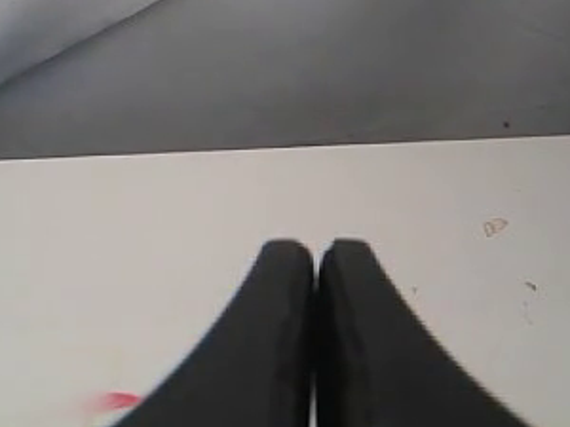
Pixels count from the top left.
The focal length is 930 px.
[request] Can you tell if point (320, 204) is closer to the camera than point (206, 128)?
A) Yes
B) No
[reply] A
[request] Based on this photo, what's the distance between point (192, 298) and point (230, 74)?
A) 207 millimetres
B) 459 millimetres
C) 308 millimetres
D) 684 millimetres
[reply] B
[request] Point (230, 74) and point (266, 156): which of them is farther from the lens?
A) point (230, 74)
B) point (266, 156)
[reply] A
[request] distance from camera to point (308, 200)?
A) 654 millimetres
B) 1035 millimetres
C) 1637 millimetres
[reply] A
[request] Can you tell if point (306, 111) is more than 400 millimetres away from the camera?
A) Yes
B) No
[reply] A
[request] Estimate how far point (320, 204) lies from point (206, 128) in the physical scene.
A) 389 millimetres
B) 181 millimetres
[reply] A
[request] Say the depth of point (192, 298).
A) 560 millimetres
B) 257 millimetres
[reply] A
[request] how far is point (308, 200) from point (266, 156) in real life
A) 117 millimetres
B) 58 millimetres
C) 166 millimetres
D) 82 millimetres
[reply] D
